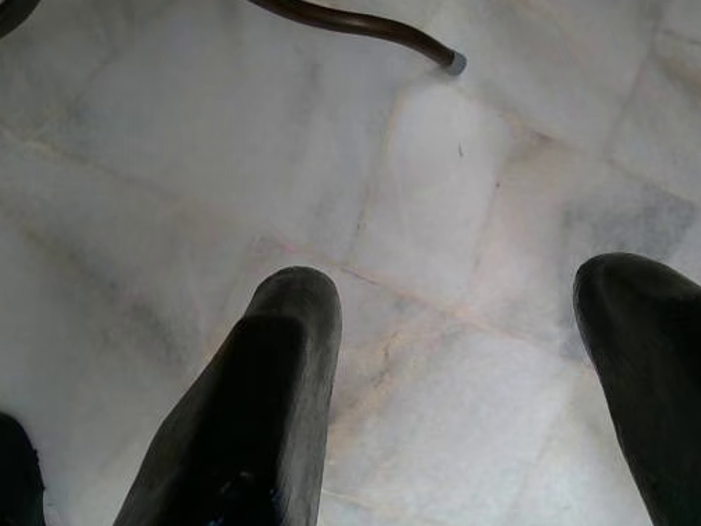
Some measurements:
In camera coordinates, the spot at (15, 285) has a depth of 62.9 cm.
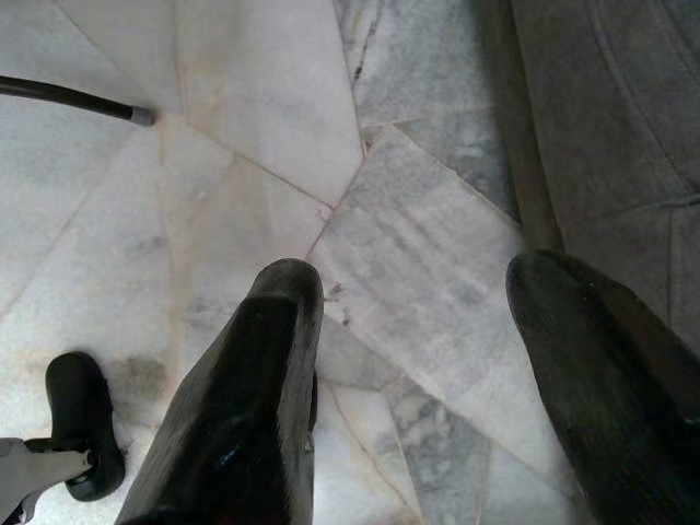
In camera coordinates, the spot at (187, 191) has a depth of 64.9 cm.
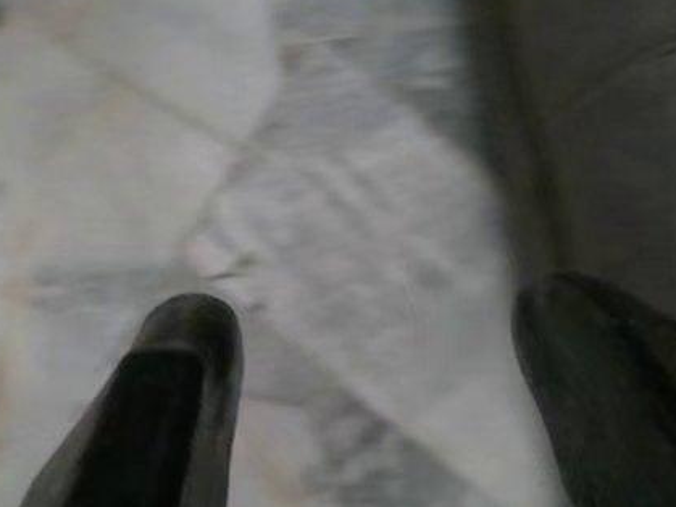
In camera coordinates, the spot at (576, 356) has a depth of 8.3 cm.
